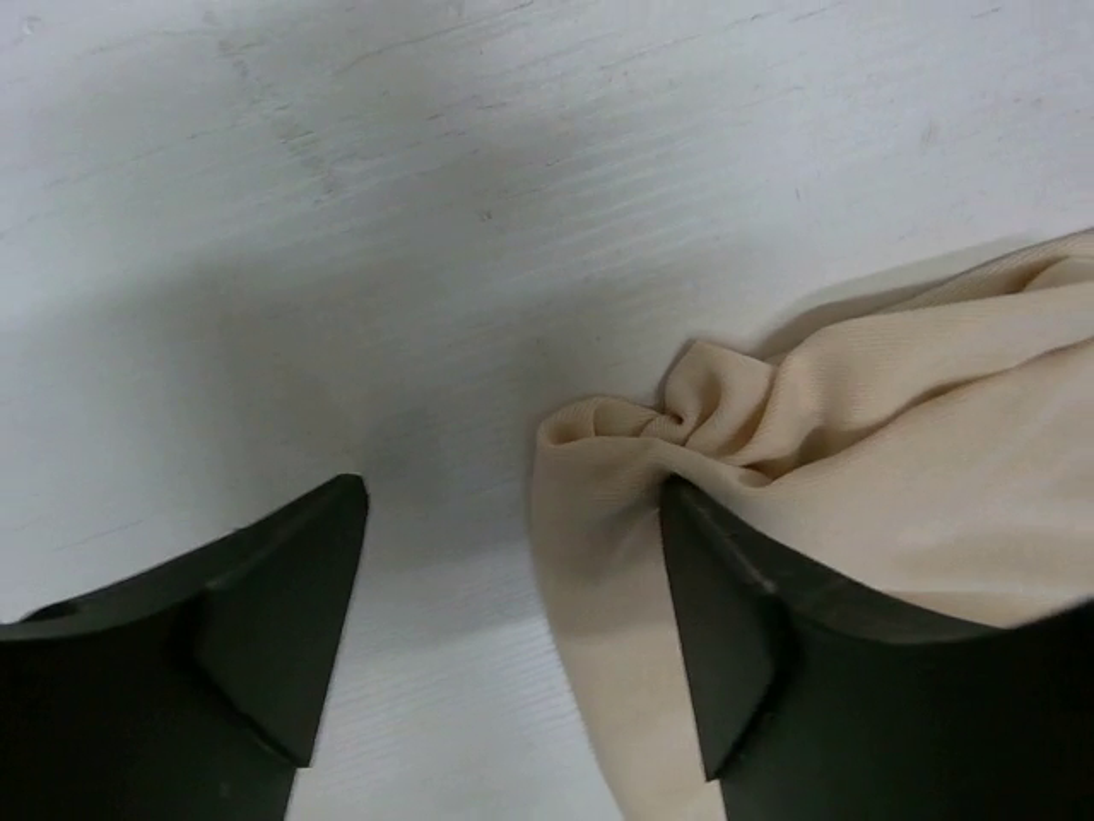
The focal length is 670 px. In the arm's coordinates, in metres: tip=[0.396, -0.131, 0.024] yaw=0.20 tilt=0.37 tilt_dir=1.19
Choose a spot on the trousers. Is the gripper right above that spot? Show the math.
Trousers: at (889, 445)
Where the gripper would land: (501, 459)
Error right in the image ≈ 0.083 m
Error up in the image ≈ 0.010 m
Image right, in the arm's axes = (cos(yaw), sin(yaw)) = (cos(0.20), sin(0.20)) = (0.980, 0.199)
Image up, in the arm's axes = (-sin(yaw), cos(yaw)) = (-0.199, 0.980)
Move = error right × image right + error up × image up = 0.083 × (0.980, 0.199) + 0.010 × (-0.199, 0.980) = (0.079, 0.026) m
Goal = tip + move = (0.396, -0.131) + (0.079, 0.026) = (0.475, -0.105) m
Distance to move = √(0.079² + 0.026²) = 0.083 m
Lined up (within 0.02 m)? 0.083 ≥ 0.02, so no
